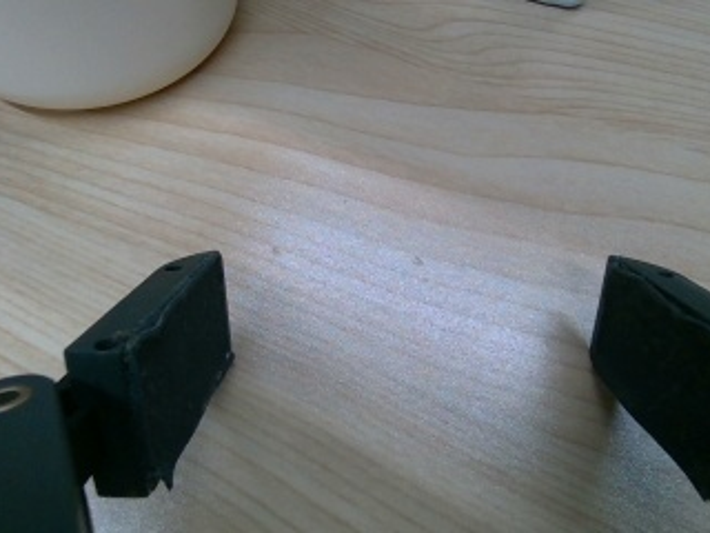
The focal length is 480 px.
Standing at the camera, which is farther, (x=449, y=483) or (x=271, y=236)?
(x=271, y=236)

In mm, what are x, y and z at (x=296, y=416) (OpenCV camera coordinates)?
(-12, 30, 97)

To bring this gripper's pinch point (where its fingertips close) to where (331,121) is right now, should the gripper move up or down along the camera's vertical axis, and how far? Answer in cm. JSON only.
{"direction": "up", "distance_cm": 4.9}

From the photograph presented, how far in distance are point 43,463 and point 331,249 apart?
0.074m

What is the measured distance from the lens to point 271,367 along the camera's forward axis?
0.102m

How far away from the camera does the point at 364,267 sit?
0.369 feet

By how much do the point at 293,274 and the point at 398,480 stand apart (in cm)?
5.0

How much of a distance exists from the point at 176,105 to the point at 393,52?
6.5 cm

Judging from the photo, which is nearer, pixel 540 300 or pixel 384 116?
pixel 540 300

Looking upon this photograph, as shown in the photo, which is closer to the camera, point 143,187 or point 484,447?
point 484,447

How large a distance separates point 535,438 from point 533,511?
1.3 cm

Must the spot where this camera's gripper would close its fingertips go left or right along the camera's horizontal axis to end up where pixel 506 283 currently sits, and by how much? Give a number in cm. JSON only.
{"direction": "right", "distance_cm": 2.2}

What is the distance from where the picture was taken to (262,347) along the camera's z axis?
10.4cm

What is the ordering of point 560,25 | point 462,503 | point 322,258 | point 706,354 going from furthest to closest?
1. point 560,25
2. point 322,258
3. point 462,503
4. point 706,354

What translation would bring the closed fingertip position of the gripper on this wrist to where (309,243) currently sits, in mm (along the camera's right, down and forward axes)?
(-24, -14, 4)

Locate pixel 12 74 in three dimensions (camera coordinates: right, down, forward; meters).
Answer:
(-0.084, -0.047, 0.120)

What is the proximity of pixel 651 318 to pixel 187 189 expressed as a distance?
10.5 cm

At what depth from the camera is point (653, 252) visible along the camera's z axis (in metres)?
0.114

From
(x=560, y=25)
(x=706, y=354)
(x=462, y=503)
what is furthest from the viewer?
(x=560, y=25)

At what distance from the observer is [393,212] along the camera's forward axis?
11.9cm

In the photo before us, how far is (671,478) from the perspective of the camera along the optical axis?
9.1cm

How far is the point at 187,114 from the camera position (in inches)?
5.30

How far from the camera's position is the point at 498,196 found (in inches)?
4.78

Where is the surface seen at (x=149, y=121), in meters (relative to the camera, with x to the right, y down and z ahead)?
(-0.056, -0.040, 0.134)

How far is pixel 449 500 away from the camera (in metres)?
0.090

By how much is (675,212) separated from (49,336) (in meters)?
0.151

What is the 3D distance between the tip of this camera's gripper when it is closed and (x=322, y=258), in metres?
0.023
